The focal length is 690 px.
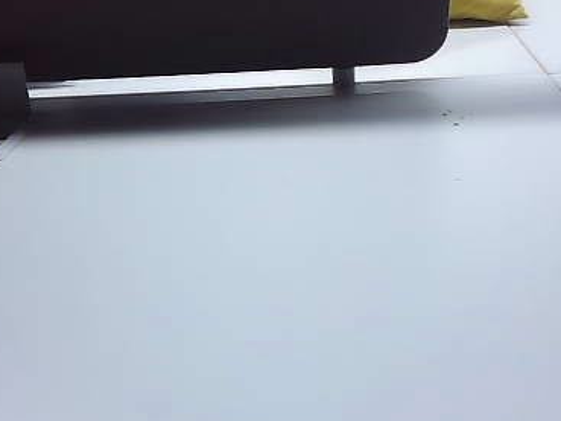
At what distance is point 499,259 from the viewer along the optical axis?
1.363 feet

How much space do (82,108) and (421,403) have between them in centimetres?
50.7

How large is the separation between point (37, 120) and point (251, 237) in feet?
1.097

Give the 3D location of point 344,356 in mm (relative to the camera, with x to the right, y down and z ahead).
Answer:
(32, 74, 351)

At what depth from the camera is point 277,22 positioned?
2.115 feet

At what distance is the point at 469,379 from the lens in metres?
0.331

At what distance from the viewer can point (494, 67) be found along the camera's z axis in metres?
0.715

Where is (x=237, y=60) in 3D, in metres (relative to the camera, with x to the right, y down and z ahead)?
(-0.041, -0.146, 0.667)

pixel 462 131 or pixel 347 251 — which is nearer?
pixel 347 251

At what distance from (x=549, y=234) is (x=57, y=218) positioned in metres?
0.339

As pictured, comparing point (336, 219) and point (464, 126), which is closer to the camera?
point (336, 219)

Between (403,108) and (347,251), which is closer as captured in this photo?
(347,251)

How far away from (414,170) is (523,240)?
11.8cm

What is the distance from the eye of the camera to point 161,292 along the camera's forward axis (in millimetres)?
413

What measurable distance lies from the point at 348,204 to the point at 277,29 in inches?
9.31

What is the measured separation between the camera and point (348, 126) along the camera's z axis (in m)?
0.611

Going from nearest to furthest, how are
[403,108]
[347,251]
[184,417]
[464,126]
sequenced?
[184,417], [347,251], [464,126], [403,108]

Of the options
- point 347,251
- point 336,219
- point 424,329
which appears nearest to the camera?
point 424,329

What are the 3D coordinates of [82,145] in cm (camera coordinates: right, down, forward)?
(-17.8, -5.9, 62.0)

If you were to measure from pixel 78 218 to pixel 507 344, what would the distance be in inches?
12.11

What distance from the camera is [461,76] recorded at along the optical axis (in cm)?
70.0

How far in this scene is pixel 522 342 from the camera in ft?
1.147

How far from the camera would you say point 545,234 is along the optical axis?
17.12 inches
